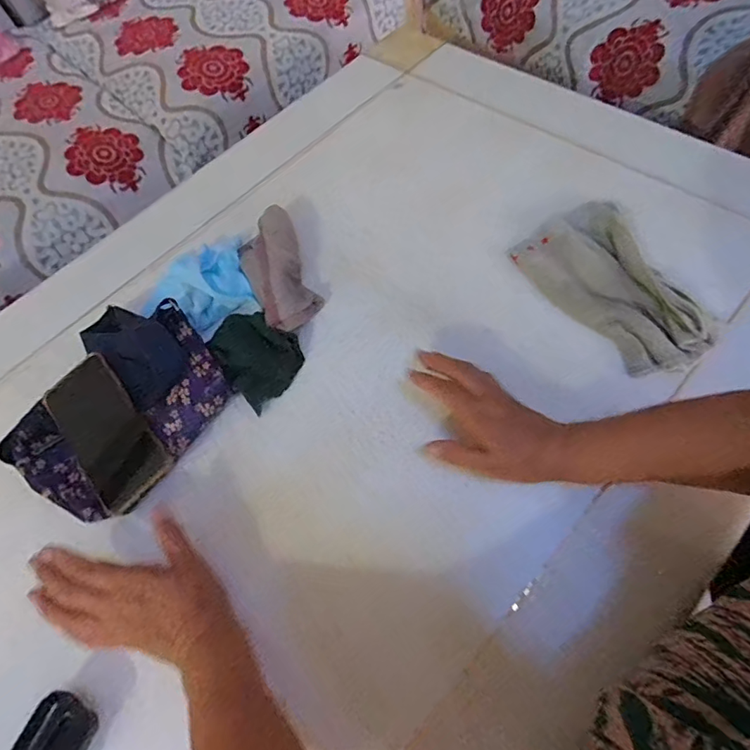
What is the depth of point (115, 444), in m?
0.494
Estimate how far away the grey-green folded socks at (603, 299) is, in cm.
53.0
